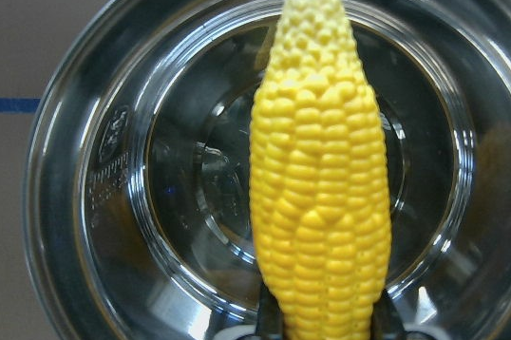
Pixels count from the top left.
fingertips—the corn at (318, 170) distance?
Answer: 6.0 cm
